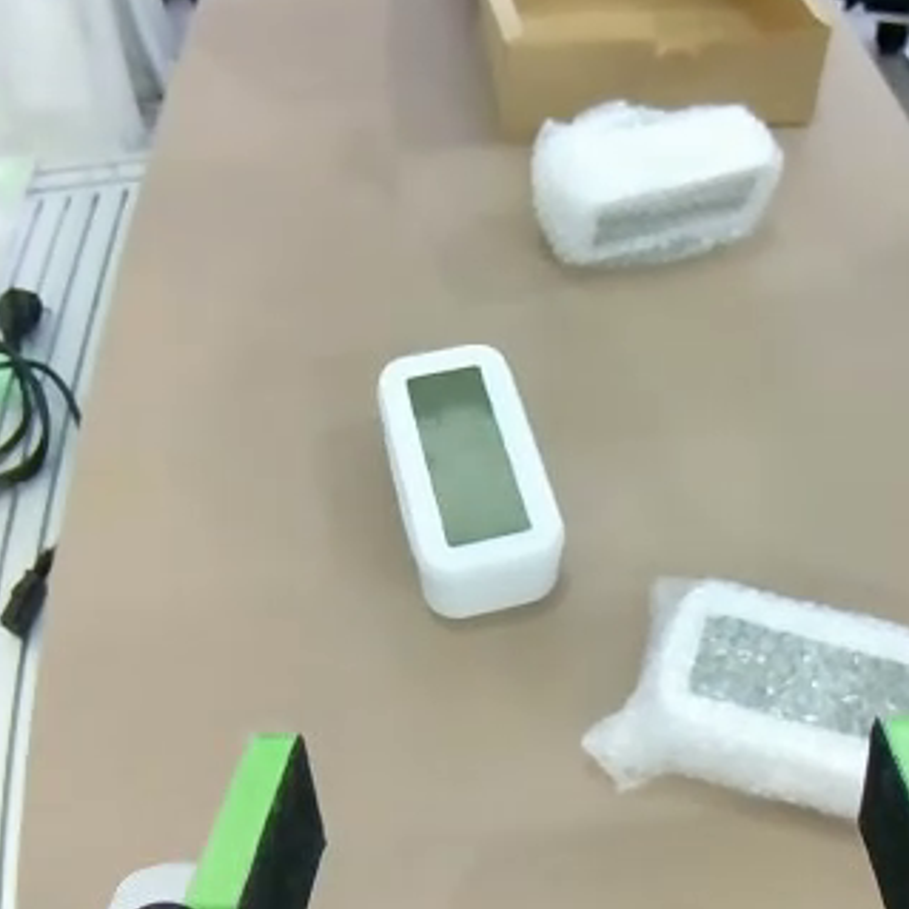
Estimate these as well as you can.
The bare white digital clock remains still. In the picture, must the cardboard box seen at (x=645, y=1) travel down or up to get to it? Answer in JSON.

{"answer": "down"}

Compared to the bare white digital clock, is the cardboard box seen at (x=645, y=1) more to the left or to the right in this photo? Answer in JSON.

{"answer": "right"}

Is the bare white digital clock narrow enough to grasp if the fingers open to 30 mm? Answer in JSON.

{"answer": false}

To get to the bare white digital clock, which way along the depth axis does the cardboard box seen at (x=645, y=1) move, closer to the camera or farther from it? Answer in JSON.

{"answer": "closer"}

